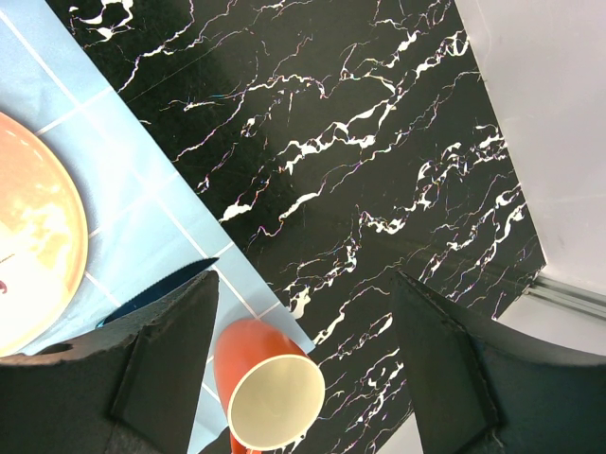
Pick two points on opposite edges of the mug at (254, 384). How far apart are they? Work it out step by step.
Physical size ≈ 8.2 cm
Opposite edges: (219, 393), (319, 370)
Size in pixels = √((319 − 219)² + (393 − 370)²) = 103 px
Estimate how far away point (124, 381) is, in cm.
7.4
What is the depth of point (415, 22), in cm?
40.1
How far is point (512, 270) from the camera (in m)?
0.554
